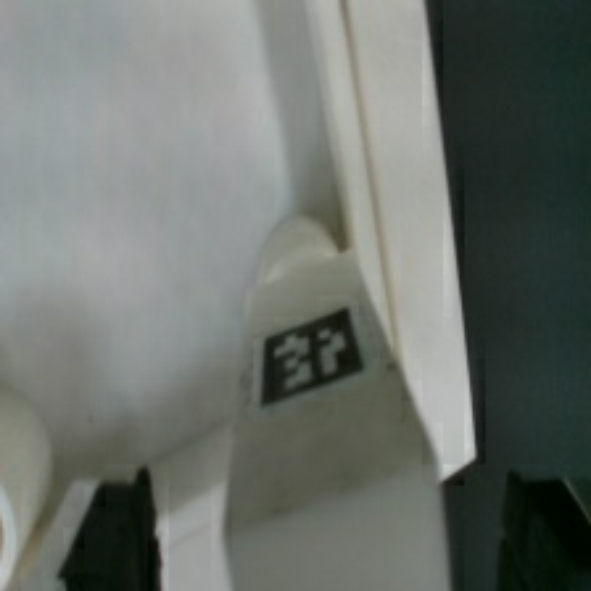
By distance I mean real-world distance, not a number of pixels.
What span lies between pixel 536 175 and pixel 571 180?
1.5 cm

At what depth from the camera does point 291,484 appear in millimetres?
66

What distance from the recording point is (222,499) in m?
0.142

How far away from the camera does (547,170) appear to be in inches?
6.48

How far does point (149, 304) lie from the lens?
15.3 centimetres

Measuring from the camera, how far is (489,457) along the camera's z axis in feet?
0.610

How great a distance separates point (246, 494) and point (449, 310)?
92 mm

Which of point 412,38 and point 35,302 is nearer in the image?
point 412,38

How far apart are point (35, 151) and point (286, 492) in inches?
4.90

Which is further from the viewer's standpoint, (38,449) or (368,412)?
(38,449)

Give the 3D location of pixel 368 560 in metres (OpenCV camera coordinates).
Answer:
(0.010, 0.023, 0.064)

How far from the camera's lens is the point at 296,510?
6.2 centimetres

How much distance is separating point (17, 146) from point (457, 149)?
0.157m

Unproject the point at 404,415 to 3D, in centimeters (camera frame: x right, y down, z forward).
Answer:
(1.8, 1.2, 7.1)

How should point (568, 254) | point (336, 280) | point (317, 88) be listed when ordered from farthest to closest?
point (568, 254), point (317, 88), point (336, 280)

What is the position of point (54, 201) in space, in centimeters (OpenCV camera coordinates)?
(-8.5, -1.7, 14.5)

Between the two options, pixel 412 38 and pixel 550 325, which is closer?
pixel 412 38

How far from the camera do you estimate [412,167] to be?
0.420ft

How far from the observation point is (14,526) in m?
0.145

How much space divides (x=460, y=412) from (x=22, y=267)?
0.156 m

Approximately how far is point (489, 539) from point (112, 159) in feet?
0.606

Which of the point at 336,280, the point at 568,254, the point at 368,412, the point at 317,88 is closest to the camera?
the point at 368,412

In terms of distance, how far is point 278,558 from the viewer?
62mm
